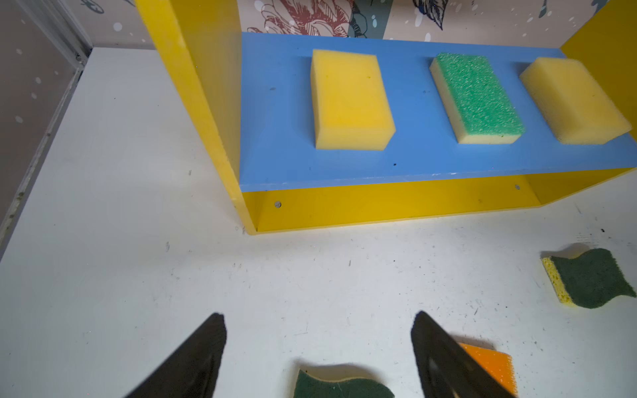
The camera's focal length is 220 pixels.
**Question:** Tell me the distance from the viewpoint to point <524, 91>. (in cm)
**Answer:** 29.7 cm

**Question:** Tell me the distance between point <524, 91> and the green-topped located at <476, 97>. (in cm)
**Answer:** 11.3 cm

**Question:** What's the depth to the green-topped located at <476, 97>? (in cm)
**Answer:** 24.8 cm

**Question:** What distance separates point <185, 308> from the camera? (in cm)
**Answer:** 27.5 cm

